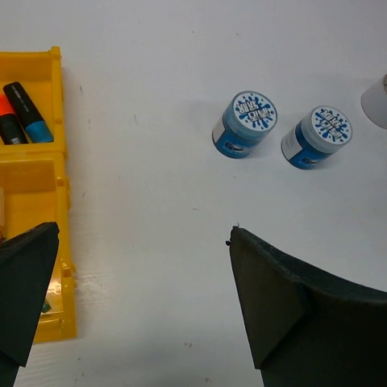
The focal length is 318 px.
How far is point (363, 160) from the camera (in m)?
0.50
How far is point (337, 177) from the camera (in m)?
0.47
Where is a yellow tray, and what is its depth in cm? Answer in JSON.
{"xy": [62, 161], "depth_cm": 31.9}
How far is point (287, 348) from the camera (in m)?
0.08
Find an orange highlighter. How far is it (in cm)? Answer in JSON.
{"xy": [0, 117], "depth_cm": 38.6}
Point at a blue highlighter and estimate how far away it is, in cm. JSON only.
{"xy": [30, 113], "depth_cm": 39.5}
